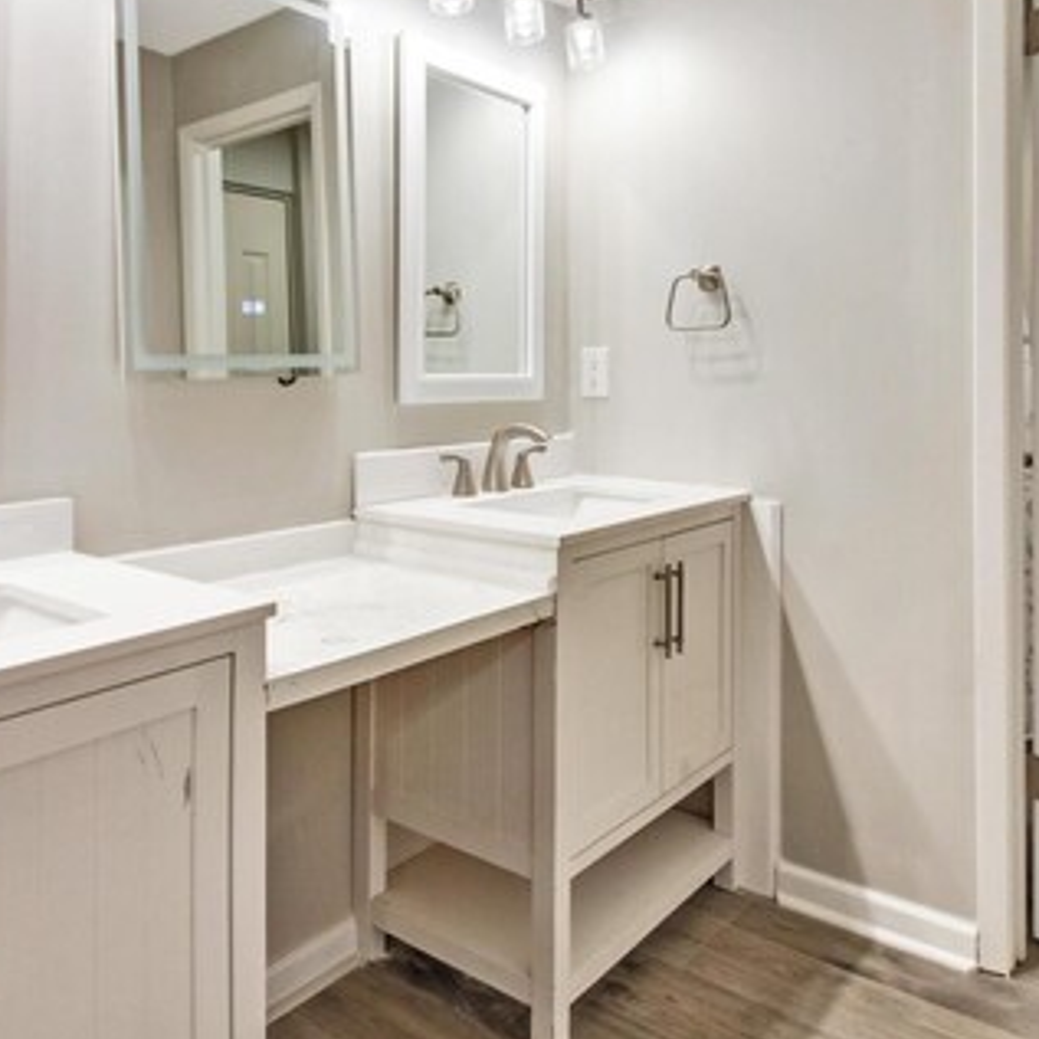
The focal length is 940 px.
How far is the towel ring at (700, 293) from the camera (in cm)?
224.4
